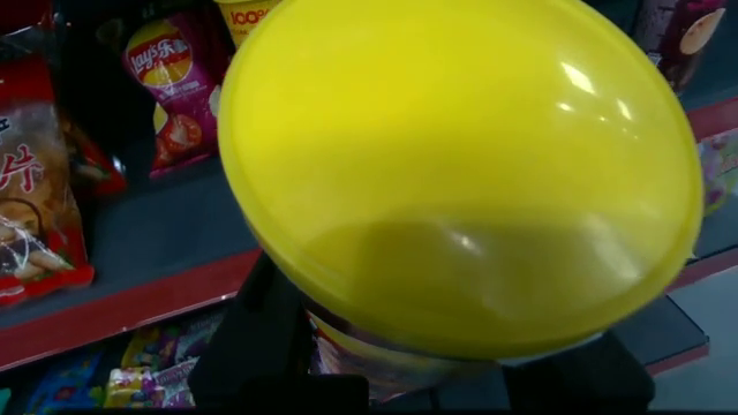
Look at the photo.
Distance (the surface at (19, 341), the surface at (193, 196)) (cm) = 21
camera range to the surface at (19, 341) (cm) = 35
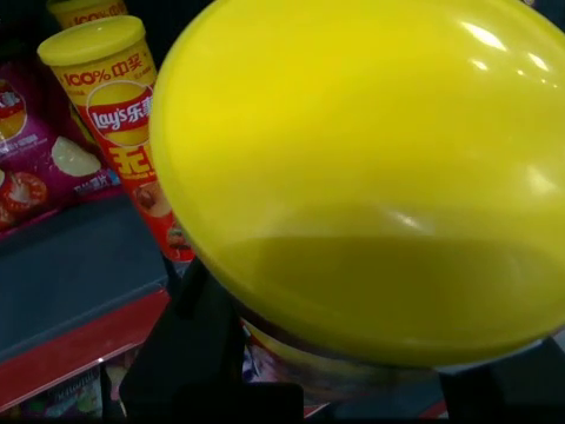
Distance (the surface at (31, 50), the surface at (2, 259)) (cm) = 24
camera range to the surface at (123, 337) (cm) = 34
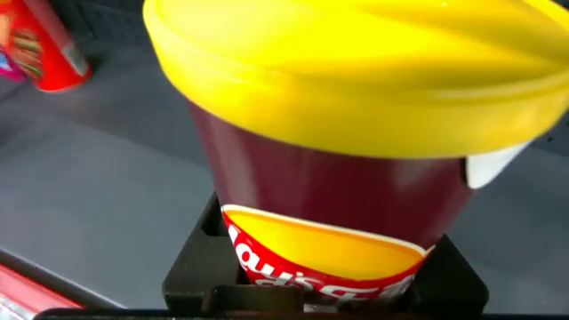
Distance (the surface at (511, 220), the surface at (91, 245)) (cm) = 37
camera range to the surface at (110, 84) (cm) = 38
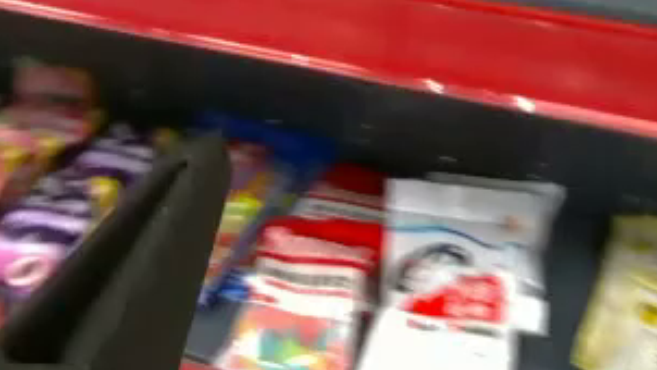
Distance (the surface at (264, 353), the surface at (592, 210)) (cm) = 37
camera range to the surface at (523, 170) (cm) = 75
